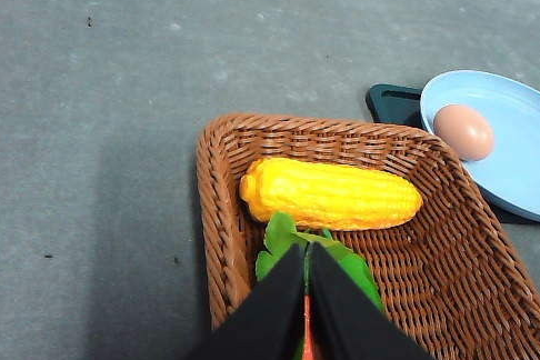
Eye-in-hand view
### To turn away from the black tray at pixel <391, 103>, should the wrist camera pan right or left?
left

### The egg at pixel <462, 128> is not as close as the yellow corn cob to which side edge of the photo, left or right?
left

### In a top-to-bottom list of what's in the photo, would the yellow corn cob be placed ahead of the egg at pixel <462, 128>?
no

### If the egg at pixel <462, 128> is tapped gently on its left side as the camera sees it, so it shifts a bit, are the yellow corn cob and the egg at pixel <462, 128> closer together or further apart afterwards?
further apart

